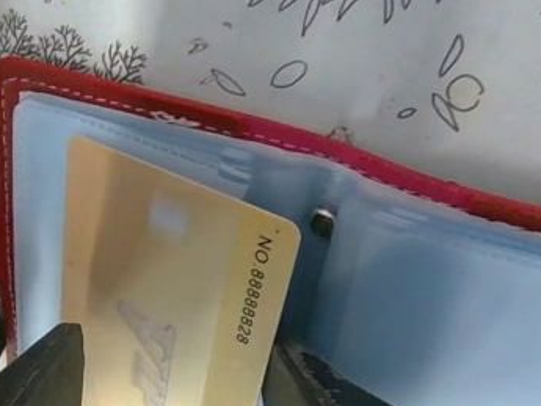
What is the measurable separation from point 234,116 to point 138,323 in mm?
51

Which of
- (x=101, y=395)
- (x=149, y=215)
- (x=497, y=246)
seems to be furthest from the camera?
(x=101, y=395)

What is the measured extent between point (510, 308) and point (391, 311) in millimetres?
20

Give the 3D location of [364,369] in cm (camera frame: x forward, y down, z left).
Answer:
(13.1, 3.2, -1.8)

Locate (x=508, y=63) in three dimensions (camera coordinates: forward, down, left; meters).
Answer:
(0.116, -0.022, -0.037)

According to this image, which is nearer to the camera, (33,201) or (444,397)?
(444,397)

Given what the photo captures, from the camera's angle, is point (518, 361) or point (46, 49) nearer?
point (518, 361)

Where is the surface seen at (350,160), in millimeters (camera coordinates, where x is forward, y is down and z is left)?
(128, -8, -14)

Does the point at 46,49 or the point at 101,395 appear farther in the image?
the point at 101,395

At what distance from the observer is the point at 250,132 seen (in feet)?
0.434

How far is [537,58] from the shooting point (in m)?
0.115

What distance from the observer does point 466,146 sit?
123 mm

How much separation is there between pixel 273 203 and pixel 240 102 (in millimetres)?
21

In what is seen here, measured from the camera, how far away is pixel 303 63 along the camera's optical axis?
126 mm

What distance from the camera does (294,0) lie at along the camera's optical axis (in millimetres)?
122

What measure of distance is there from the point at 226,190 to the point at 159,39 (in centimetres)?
3.2

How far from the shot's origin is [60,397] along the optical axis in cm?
11.4

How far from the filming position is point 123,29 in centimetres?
13.4

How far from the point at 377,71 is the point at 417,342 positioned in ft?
0.159

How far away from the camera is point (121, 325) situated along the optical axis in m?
0.150

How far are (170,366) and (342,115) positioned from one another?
6.6cm

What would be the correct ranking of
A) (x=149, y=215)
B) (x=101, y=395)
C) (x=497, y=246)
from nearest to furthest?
(x=497, y=246) < (x=149, y=215) < (x=101, y=395)

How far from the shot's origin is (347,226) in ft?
0.406
